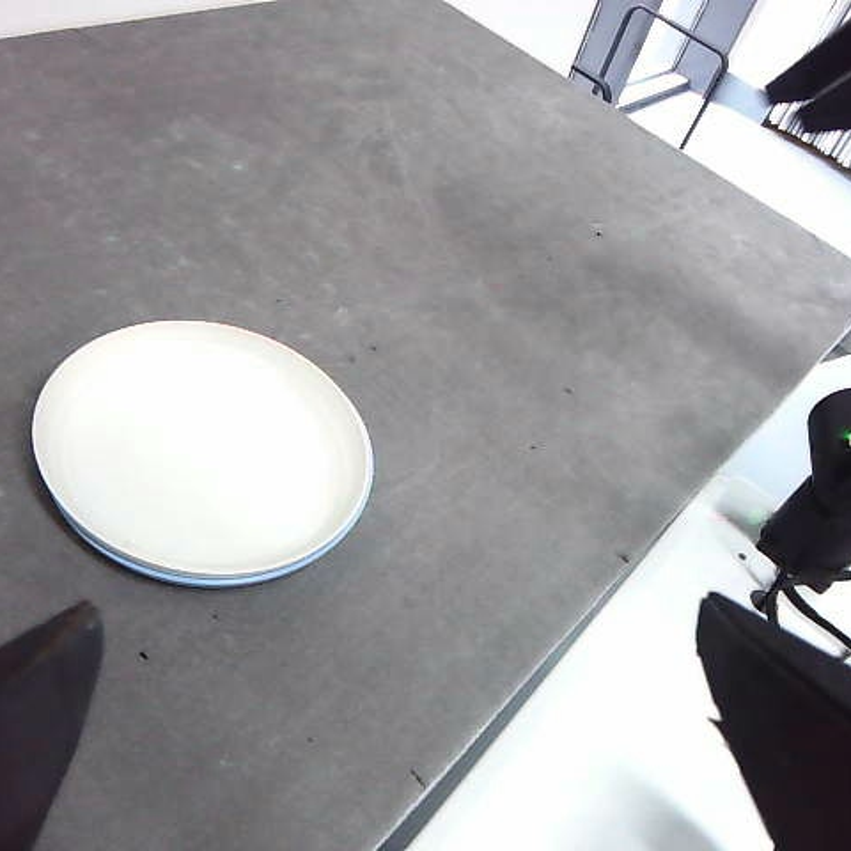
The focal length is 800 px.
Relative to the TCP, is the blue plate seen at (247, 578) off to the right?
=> nope
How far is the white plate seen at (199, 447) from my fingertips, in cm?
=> 42.8 centimeters
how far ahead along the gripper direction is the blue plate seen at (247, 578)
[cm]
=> 30.5 centimeters
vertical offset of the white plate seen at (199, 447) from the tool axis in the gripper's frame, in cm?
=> down by 12.7 centimeters
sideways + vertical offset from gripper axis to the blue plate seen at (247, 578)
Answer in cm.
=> left by 9.2 centimeters, down by 17.7 centimeters
